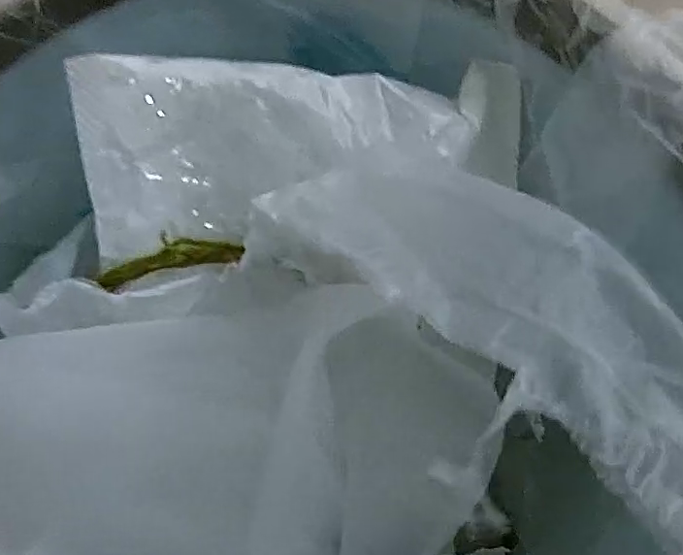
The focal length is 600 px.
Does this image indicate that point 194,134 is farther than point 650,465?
Yes

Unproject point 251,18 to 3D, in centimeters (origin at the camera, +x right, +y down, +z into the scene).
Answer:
(-2.2, -6.4, 13.5)

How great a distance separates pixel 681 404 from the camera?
63 mm

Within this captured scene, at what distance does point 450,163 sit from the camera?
0.392 ft

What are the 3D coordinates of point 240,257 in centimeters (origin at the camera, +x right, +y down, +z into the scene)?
(-2.1, -0.4, 12.2)

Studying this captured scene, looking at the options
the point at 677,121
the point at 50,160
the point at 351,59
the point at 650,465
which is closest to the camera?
the point at 650,465

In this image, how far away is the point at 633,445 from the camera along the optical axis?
63mm

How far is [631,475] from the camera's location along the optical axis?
6.2 centimetres

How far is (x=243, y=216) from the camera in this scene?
0.12 m

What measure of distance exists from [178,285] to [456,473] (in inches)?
2.71

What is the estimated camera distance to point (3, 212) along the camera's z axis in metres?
0.16

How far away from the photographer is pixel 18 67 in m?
0.14

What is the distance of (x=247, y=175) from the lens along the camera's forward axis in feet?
0.39

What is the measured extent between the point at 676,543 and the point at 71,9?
16.4 centimetres

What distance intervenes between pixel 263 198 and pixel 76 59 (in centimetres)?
5.2

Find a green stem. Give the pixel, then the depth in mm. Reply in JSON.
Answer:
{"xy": [166, 258], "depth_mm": 128}

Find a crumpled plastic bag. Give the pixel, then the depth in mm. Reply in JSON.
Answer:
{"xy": [237, 146], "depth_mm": 119}

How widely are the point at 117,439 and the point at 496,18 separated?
4.50 inches

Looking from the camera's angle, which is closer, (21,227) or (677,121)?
(677,121)
